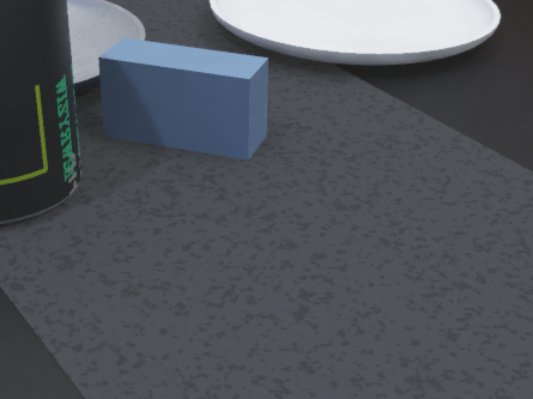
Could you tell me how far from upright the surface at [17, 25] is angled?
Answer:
0 degrees
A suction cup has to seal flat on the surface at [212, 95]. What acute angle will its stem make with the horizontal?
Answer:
0 degrees
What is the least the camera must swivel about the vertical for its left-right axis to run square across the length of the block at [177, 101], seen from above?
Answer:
73 degrees
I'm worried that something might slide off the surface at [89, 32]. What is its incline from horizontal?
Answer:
28 degrees
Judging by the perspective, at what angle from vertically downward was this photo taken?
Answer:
61 degrees
